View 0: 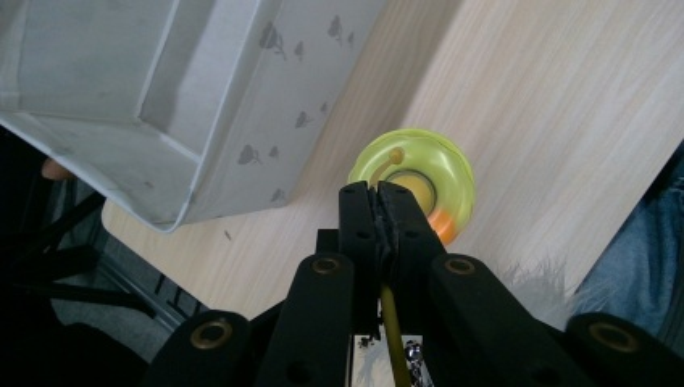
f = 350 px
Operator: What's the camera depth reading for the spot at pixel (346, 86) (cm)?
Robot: The depth is 41.1 centimeters.
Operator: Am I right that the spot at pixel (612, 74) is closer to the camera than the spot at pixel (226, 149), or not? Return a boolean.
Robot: False
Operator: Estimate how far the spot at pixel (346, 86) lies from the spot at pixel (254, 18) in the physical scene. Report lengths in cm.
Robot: About 19.5 centimeters apart.
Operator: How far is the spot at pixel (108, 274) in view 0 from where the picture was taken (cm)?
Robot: Approximately 139.0 centimeters.
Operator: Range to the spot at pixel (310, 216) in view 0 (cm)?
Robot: Roughly 43.7 centimeters.
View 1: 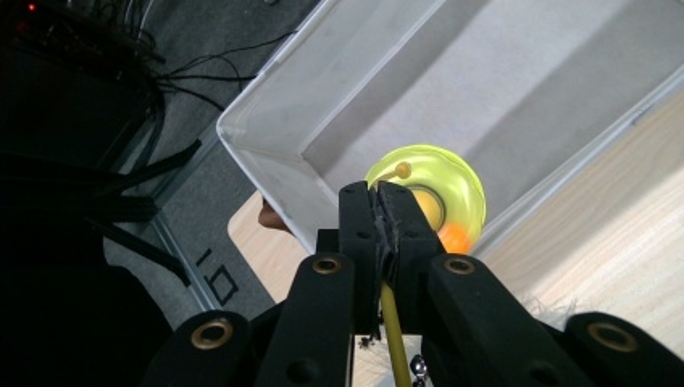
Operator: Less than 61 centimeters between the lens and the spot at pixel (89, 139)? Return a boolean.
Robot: False
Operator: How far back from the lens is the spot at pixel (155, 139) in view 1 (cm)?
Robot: Approximately 151.4 centimeters.
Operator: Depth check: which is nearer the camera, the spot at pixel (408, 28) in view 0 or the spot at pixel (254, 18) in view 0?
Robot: The spot at pixel (254, 18) in view 0 is nearer the lens.
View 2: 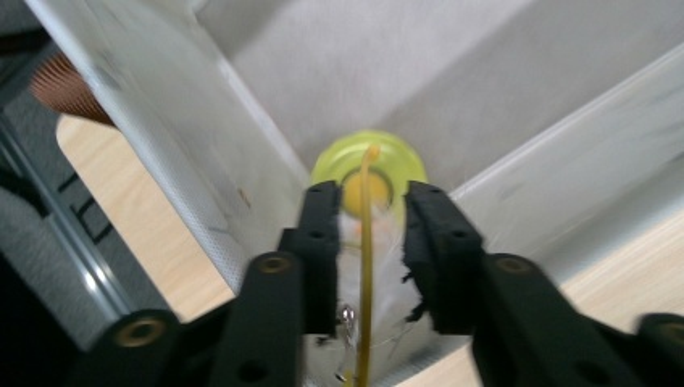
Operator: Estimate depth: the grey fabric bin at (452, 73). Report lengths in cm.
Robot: I'd say 28.2 centimeters.
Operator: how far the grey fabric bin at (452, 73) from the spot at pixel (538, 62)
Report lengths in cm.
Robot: I'd say 6.5 centimeters.
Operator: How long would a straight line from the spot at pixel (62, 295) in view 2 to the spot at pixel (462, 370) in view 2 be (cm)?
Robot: Looks like 124.3 centimeters.
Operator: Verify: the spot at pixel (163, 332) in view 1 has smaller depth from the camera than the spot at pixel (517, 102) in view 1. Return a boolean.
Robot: False
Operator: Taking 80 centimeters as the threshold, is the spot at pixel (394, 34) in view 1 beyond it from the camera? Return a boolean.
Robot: False
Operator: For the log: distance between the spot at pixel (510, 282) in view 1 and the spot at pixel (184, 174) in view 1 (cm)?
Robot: Looks like 133.2 centimeters.
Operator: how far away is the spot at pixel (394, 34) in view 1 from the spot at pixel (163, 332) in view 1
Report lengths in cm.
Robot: About 124.1 centimeters.
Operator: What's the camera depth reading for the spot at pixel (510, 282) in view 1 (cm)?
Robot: That's 43.5 centimeters.
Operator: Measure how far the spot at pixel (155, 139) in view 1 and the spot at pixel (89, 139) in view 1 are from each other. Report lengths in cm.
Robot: Looks like 23.9 centimeters.
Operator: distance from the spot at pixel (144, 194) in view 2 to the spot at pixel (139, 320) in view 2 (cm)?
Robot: Roughly 31.5 centimeters.
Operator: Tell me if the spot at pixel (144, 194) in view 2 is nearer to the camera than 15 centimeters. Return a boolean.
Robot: False
